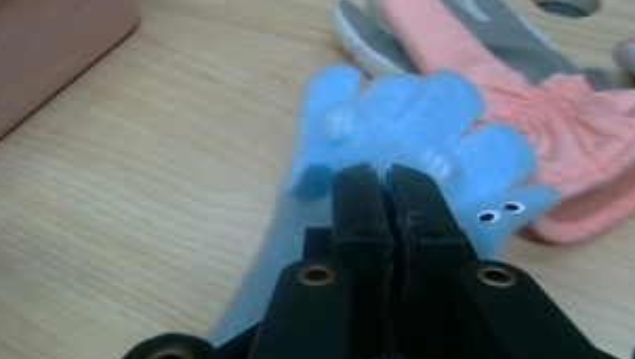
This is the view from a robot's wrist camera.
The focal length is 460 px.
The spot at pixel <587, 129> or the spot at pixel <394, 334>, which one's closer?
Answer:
spot at pixel <394, 334>
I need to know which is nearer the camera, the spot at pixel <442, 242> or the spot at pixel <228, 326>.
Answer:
spot at pixel <442, 242>
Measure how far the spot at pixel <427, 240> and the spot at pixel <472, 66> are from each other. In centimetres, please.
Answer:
18.8
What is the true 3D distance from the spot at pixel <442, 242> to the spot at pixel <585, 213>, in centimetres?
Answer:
16.9
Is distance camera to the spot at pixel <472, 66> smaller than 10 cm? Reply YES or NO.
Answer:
NO
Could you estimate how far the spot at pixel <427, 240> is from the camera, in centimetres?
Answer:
7.4
